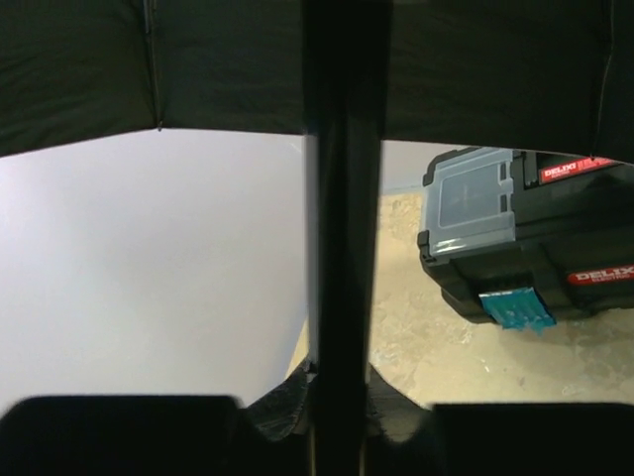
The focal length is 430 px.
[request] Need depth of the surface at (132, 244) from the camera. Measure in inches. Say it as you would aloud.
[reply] Twenty-eight inches
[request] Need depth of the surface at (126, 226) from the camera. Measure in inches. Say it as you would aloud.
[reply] Twenty-eight inches
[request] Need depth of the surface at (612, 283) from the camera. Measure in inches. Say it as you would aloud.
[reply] Seventeen inches
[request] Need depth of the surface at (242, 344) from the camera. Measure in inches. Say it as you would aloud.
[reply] Thirty-four inches
